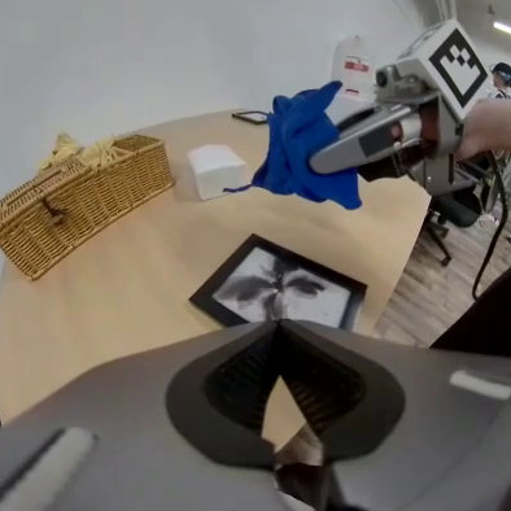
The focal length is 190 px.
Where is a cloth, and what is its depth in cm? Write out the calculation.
Pixel: (301, 129)
Edge pixels: (294, 193), (309, 91)
Span in the image = √((309 − 294)² + (193 − 91)²) = 103 px
True span ≈ 9.3 cm
Distance = focal length × true span / span in the image = 190 × 9.3 / 103 = 17.2 cm
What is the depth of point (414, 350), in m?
0.055
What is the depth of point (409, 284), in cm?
96.8
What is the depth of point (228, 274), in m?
0.208
